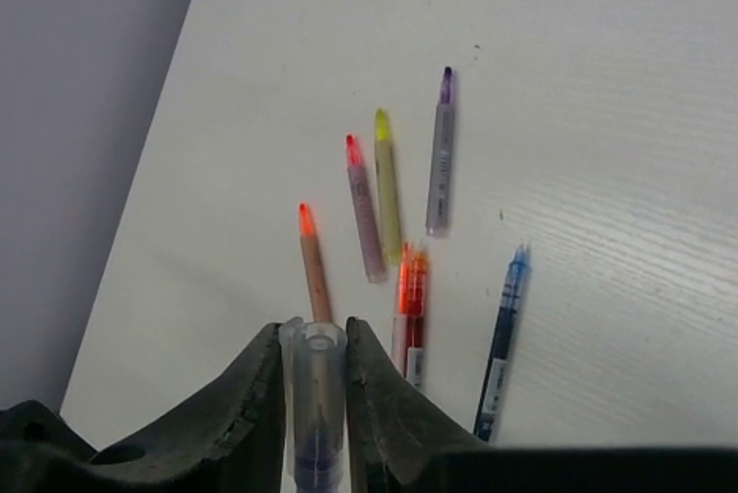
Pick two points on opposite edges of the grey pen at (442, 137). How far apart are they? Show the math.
Physical size: about 10.3 cm
Edges: (436, 235), (448, 67)
Apparent size = sqrt((448 - 436)^2 + (235 - 67)^2) = 168 px
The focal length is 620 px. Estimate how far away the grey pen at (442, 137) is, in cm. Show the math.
Depth = focal length * physical size / apparent size = 620 * 10.3 / 168 = 38.0 cm
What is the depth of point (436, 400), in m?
0.356
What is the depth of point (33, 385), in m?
0.638
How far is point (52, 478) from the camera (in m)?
0.033
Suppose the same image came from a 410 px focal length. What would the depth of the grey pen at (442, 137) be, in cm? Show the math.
Depth = focal length * physical size / apparent size = 410 * 10.3 / 168 = 25.1 cm
